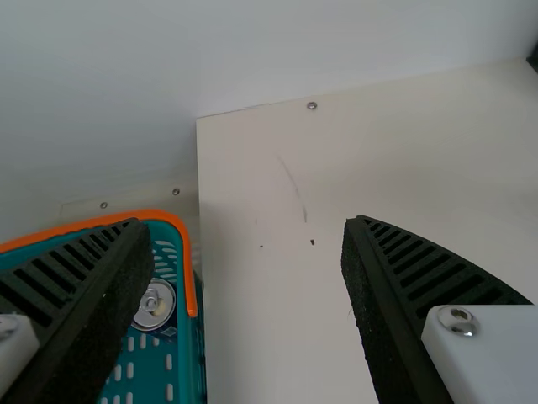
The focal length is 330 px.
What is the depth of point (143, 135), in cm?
49.6
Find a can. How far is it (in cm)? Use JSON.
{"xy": [155, 317], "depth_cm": 33.2}
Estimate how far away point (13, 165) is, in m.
0.506
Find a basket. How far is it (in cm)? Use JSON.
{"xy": [155, 370], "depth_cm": 44.7}
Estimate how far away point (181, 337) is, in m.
0.272
